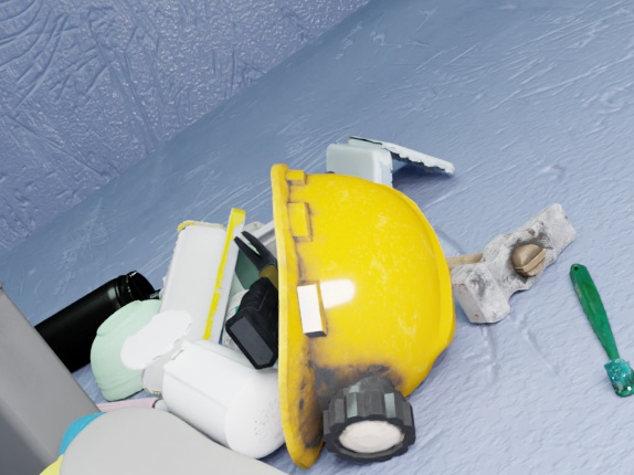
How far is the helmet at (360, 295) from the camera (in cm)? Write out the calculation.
Edge pixels: (297, 168), (307, 468)
Real size across the line of sight ≈ 23.6 cm
Apparent size = √((307 − 297)² + (468 − 168)²) = 300 px
Focal length ≈ 1010 px
Distance from the camera = focal length × real size / apparent size = 1010 × 23.6 / 300 = 79.5 cm
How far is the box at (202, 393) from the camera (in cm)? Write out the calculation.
Edge pixels: (127, 339), (283, 441)
Real size across the line of sight ≈ 15.8 cm
Apparent size = √((283 − 127)² + (441 − 339)²) = 186 px
Distance from the camera = focal length × real size / apparent size = 1010 × 15.8 / 186 = 85.8 cm
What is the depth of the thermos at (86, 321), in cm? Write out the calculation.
Edge pixels: (53, 351), (146, 278)
Real size across the line of sight ≈ 16.7 cm
Apparent size = √((146 − 53)² + (351 − 278)²) = 118 px
Distance from the camera = focal length × real size / apparent size = 1010 × 16.7 / 118 = 142.9 cm
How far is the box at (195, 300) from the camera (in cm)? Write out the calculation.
Edge pixels: (195, 222), (195, 418)
Real size across the line of sight ≈ 21.4 cm
Apparent size = 418 − 222 = 196 px
Distance from the camera = focal length × real size / apparent size = 1010 × 21.4 / 196 = 110.3 cm
